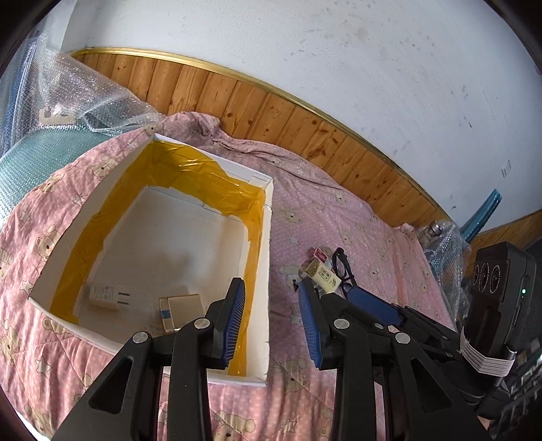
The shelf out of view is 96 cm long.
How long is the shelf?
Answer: The shelf is 96 cm long.
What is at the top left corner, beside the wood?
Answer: Clear bubble wrap
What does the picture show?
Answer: A black gripper reaches over a pink floral cloth with an open white and yellow box and some small items on it.
Tell me if the white cardboard box at x=264, y=258 is farther away than the point at x=322, y=275. (Y/N)
Answer: N
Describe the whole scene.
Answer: An open white box with a yellow inner border sits on a pink floral cloth, holding a couple of small items. A few small objects lie on the cloth to its right, with bubble wrap and a strip of wood planks behind. Black gripper fingers reach in from the bottom of the picture.
Which object, the point at x=157, y=191 or the point at x=181, y=307, has more distance to the camera?
Answer: point at x=157, y=191
